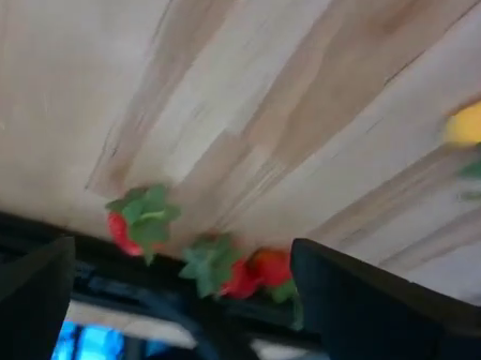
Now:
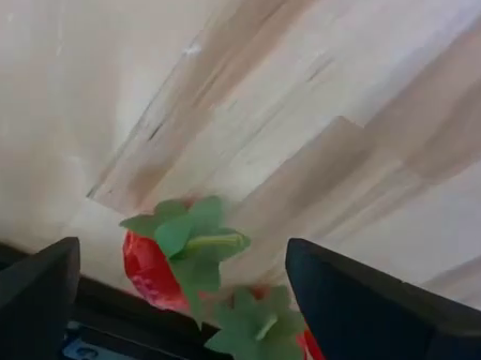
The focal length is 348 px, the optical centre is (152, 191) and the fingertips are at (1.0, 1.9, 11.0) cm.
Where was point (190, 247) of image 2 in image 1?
[142, 219]
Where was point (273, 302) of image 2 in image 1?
[221, 243]
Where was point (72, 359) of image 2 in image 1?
[94, 288]
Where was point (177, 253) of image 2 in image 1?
[133, 223]
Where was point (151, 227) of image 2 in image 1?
[121, 208]
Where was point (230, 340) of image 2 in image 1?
[194, 270]
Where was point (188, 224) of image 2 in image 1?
[139, 206]
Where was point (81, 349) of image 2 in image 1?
[99, 281]
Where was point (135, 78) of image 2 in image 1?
[96, 125]
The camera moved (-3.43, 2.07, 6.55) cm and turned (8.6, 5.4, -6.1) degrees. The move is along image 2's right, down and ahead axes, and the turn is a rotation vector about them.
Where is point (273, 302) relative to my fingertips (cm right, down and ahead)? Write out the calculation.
In image 1: (221, 243)
Lens distortion: small
Without the rotation = (221, 243) rotated by (-8.6, -5.4, 6.1) degrees = (180, 302)
Disparity in x = 180 - 273 = -93 px
Pixels from centre = 180 - 152 = 28 px
Depth = (focal length · move right - pixels from centre · move ahead) / disparity = (348 · (-3.43) - 28 · 6.55) / (-93) = (-1193.64 - 183.4) / (-93) = -1377.04 / (-93) = 14.8 cm
Right of the camera = (x - centre x) · depth / focal length = (273 - 152) · 14.8 / 348 = 5.1 cm
Down from the camera = (y - centre y) · depth / focal length = (302 - 191) · 14.8 / 348 = 4.7 cm
Offset = (right, down, depth) - fingertips = (5.1, 4.7, 14.8) - (1.0, 1.9, 11.0) = (4.1, 2.8, 3.8) cm
Between the fingers? no
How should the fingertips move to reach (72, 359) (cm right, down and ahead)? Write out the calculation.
In image 1: (94, 288)
Lens distortion: small
Without the rotation = (94, 288) rotated by (-8.6, -5.4, 6.1) degrees = (42, 341)
Disparity in x = 42 - 72 = -30 px
Pixels from centre = 42 - 152 = -110 px
Depth = (focal length · move right - pixels from centre · move ahead) / disparity = (348 · (-3.43) - (-110) · 6.55) / (-30) = (-1193.64 - (-720.5)) / (-30) = -473.14 / (-30) = 15.8 cm
Right of the camera = (x - centre x) · depth / focal length = (72 - 152) · 15.8 / 348 = -3.6 cm
Down from the camera = (y - centre y) · depth / focal length = (359 - 191) · 15.8 / 348 = 7.6 cm
Offset = (right, down, depth) - fingertips = (-3.6, 7.6, 15.8) - (1.0, 1.9, 11.0) = (-4.6, 5.7, 4.8) cm
Between the fingers? no
